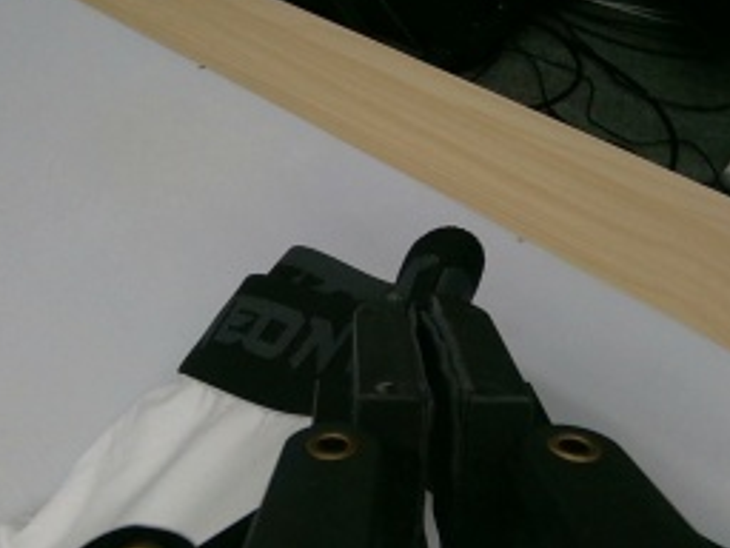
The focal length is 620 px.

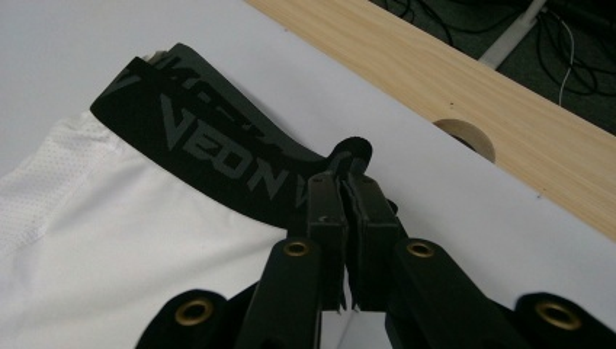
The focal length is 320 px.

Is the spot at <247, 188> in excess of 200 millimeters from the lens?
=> No.
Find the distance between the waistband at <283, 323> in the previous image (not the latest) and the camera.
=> The camera's distance to the waistband at <283, 323> in the previous image (not the latest) comes out to 228 millimeters.
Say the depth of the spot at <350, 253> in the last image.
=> The spot at <350, 253> in the last image appears at a camera distance of 82 millimeters.
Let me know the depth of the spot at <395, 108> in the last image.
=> Measured from the camera, the spot at <395, 108> in the last image is 200 millimeters away.
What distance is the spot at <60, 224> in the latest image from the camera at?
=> The camera sees the spot at <60, 224> in the latest image at a depth of 159 millimeters.
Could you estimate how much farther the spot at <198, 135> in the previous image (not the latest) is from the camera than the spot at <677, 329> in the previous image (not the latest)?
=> The spot at <198, 135> in the previous image (not the latest) sits deeper in the scene than the spot at <677, 329> in the previous image (not the latest), by 79 millimeters.
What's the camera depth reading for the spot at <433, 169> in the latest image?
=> The camera is separated from the spot at <433, 169> in the latest image by 180 millimeters.
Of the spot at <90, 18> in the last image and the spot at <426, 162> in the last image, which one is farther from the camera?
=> Depth comparison of the spot at <426, 162> in the last image and the spot at <90, 18> in the last image: the farther is the spot at <90, 18> in the last image.
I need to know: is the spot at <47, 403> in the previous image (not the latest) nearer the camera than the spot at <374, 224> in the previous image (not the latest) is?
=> Yes.
